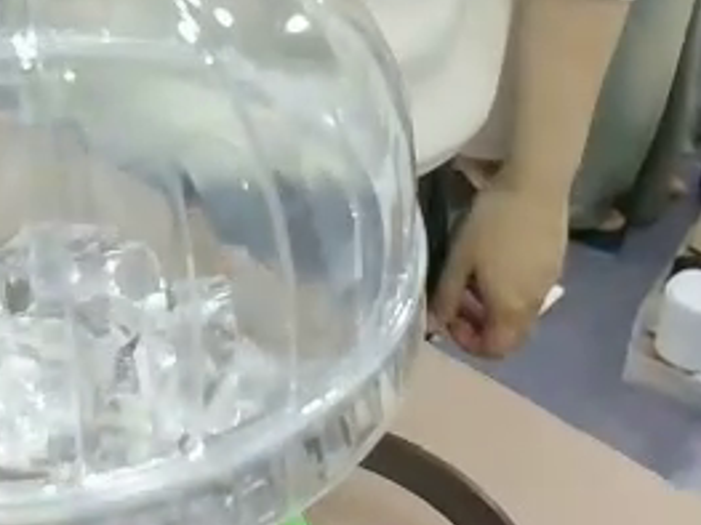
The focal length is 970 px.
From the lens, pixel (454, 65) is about 0.56 meters away.
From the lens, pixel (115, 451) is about 0.08 meters away.
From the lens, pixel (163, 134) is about 0.08 meters away.
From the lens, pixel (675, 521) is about 0.33 meters away.
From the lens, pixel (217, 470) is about 0.08 meters away.
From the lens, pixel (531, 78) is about 0.55 meters away.
